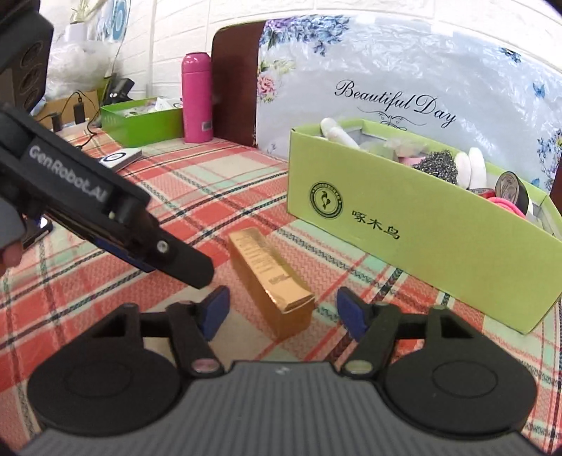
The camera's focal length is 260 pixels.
Measured from the camera, the surface at (223, 142) is 50.3 cm away.
Of the gold carton at (269, 280) and the pink bottle at (196, 98), the one in front from the camera's view is the gold carton.
From the camera's viewpoint, the closer of the surface at (222, 246) and the surface at (382, 63) is the surface at (222, 246).
As the crow flies, the surface at (379, 31) to the gold carton at (269, 280) is 33.6 cm.
As far as I can tell, the surface at (196, 66) is 42.0 cm from the camera.
The direct distance between the surface at (196, 66) and the surface at (411, 237) works out to 48.0 cm.
The surface at (411, 237) is at a depth of 18.7 cm.
